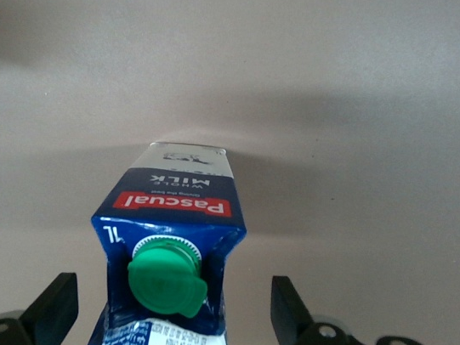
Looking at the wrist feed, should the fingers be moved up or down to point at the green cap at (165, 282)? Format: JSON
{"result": "up"}
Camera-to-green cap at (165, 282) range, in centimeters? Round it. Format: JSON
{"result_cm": 14}
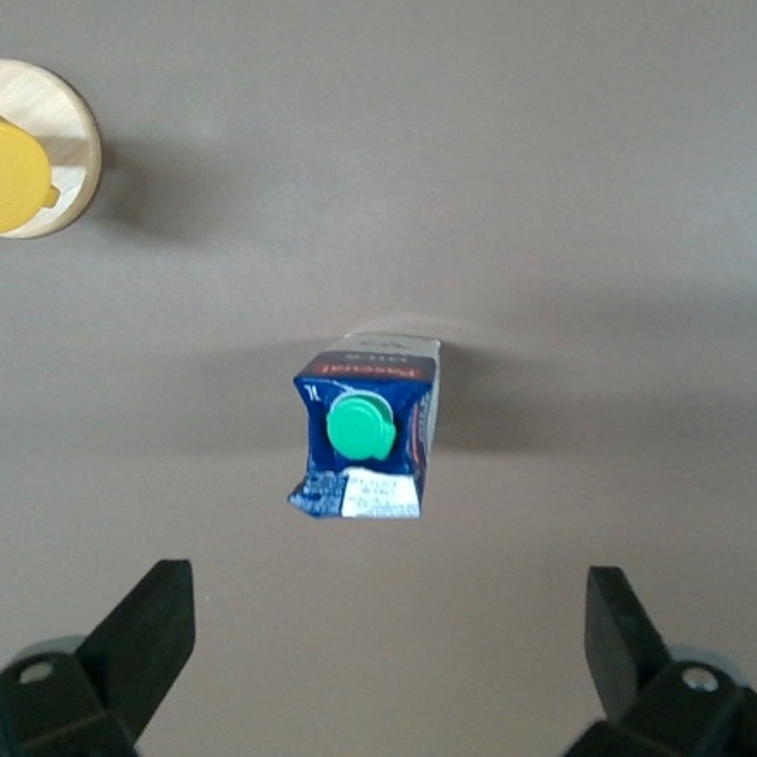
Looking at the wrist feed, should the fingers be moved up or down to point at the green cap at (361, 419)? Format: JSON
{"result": "up"}
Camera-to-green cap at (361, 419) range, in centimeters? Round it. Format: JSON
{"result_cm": 33}
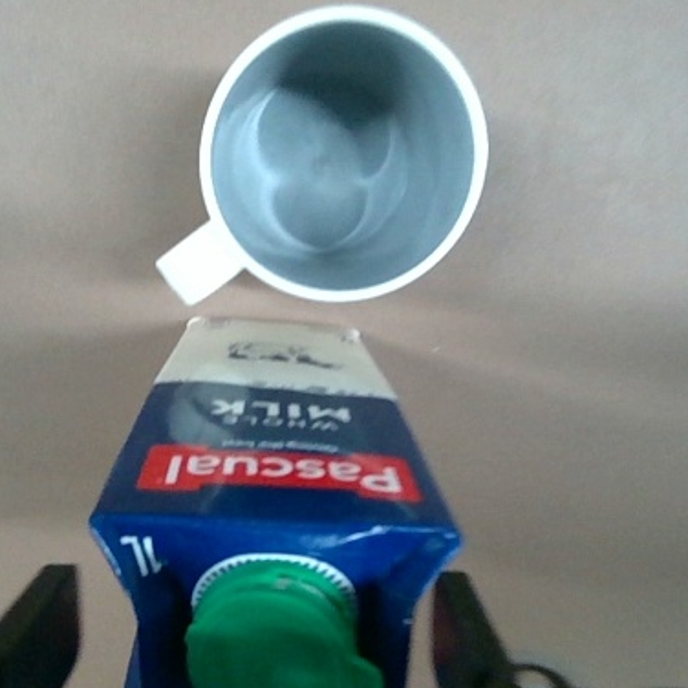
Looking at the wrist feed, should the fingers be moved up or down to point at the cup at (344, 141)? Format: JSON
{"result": "up"}
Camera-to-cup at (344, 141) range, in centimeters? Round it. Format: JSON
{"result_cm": 29}
